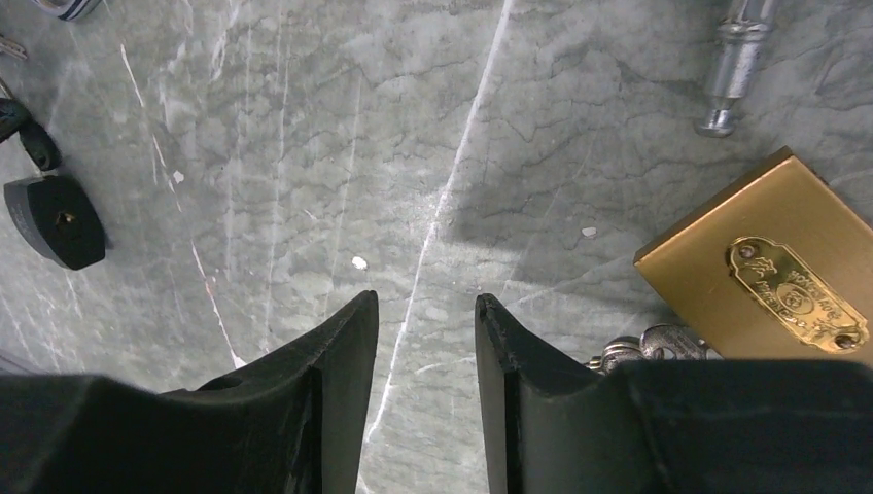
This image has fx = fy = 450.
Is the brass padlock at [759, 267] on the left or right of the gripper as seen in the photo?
right
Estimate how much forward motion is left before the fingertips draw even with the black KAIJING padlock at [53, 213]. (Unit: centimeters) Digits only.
10.1
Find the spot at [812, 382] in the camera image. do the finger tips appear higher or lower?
higher
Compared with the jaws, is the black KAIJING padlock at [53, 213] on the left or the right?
left
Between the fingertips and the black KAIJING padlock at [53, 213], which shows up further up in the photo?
the black KAIJING padlock at [53, 213]
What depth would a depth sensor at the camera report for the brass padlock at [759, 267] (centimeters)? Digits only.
10.8
